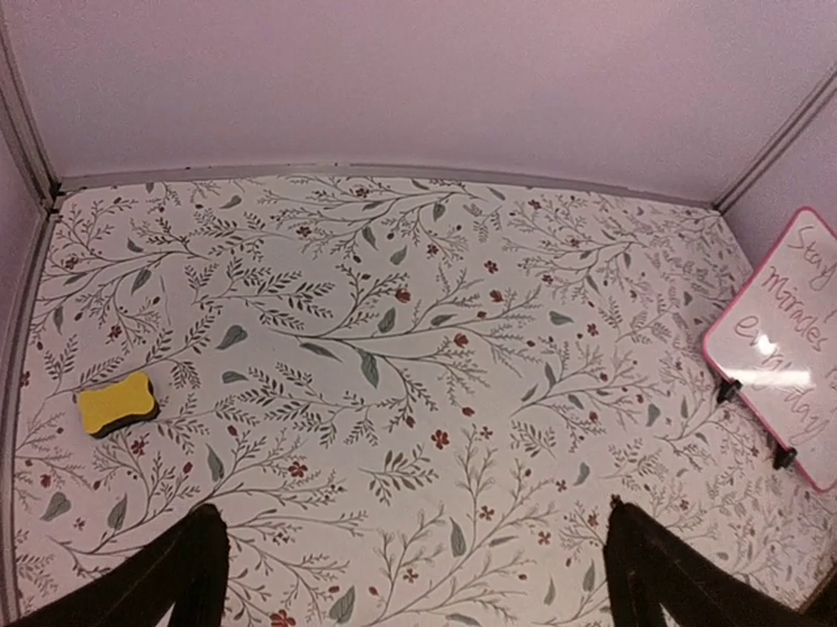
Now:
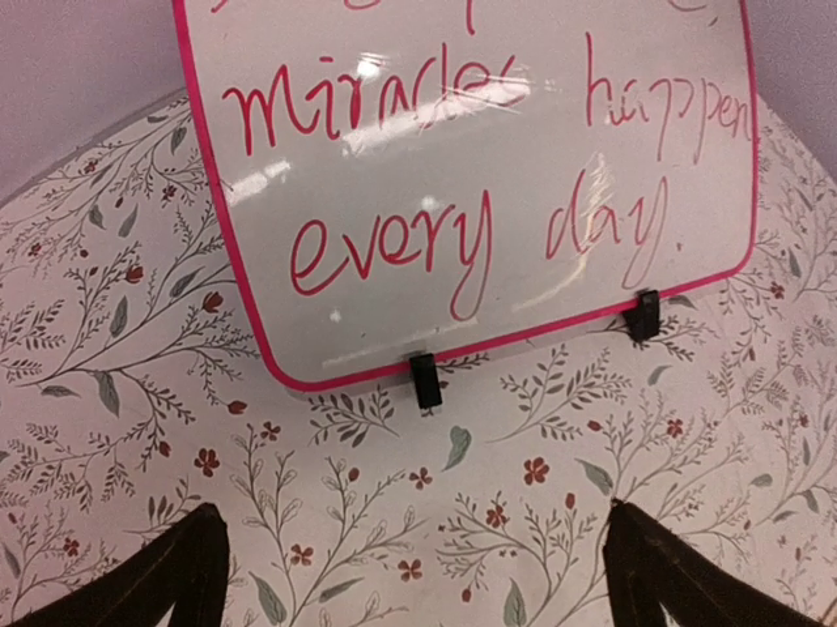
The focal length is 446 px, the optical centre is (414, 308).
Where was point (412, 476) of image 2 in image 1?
[557, 483]
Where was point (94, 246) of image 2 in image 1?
[367, 258]
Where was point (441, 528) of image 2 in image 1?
[565, 517]
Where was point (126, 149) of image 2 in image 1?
[395, 196]
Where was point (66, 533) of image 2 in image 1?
[295, 457]
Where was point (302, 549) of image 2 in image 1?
[488, 509]
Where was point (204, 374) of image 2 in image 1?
[450, 383]
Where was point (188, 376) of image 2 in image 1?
[438, 381]
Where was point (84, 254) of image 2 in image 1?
[357, 259]
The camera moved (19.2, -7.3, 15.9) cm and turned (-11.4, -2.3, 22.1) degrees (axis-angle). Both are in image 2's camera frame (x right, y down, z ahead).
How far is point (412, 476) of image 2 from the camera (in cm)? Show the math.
In image 1: (557, 483)
Lens distortion: too large to triangulate
Depth ≈ 24.3 cm
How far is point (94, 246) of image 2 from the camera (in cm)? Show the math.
In image 1: (367, 258)
Lens distortion: too large to triangulate
Depth ≈ 29.3 cm
